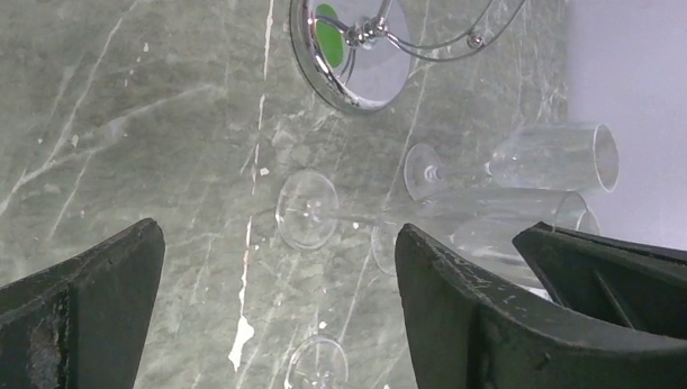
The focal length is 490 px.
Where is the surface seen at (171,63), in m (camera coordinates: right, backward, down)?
(-0.123, -0.332, -0.093)

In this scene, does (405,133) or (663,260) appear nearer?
(663,260)

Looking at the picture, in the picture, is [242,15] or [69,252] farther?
[242,15]

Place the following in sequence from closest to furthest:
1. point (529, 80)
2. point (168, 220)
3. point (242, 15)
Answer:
1. point (168, 220)
2. point (242, 15)
3. point (529, 80)

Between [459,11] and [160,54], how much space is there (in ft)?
1.351

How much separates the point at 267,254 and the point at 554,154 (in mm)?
245

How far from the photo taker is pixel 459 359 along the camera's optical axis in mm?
93

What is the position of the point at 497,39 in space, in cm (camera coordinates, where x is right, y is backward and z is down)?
(20.8, -67.1, -21.1)

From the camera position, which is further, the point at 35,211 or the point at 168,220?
the point at 168,220

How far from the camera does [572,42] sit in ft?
2.898

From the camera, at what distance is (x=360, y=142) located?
46.7 cm

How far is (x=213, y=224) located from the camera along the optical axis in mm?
350

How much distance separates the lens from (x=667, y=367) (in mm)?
48

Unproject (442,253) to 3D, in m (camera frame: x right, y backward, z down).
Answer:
(0.023, -0.116, 0.014)

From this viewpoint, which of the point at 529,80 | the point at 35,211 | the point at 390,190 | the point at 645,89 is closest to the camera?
the point at 35,211

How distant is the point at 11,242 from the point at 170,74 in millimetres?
149

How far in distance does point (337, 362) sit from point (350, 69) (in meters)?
0.259

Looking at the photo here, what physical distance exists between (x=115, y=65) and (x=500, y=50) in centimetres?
53.3

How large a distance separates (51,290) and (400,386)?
451mm

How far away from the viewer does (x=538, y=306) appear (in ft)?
0.291

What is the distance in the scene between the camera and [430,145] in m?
0.545

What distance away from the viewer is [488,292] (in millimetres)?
93

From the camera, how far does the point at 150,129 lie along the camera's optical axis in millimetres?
319
